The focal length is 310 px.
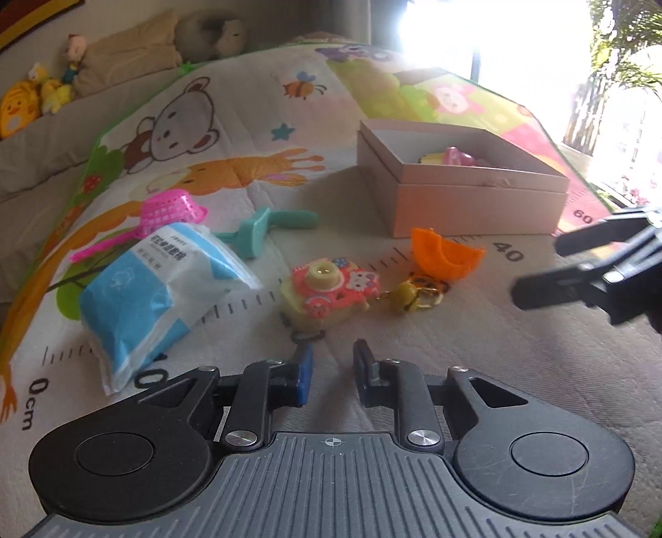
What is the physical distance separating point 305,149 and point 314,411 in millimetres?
446

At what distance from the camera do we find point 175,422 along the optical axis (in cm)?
6.1

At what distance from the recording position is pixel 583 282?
0.395ft

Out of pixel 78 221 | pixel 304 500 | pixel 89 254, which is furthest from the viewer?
pixel 78 221

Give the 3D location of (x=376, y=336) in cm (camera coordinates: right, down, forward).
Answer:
(2.8, 3.9, 18.4)

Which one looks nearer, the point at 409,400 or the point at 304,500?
the point at 304,500

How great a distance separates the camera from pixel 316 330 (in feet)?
0.62

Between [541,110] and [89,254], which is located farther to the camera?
[541,110]

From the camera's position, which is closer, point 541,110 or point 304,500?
point 304,500

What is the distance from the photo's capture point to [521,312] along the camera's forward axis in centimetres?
19.5

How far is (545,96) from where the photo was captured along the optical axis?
1.47 m

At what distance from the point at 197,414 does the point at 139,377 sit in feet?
0.37

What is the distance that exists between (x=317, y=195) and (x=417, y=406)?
29.3 cm

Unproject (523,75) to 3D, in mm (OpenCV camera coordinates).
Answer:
(1459, -1499, 1643)

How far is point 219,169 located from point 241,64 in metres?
0.34

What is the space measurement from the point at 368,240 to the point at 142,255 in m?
0.18

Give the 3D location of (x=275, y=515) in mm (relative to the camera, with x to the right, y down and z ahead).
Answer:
(-9, 40, 39)

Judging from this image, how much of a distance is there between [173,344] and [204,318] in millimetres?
29

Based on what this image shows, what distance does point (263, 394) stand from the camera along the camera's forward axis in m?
0.08

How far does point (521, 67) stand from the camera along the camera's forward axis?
1.63 meters

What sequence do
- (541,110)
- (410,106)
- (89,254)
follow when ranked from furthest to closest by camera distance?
(541,110), (410,106), (89,254)

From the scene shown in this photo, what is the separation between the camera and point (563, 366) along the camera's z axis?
0.504 ft

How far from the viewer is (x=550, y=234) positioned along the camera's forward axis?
281mm
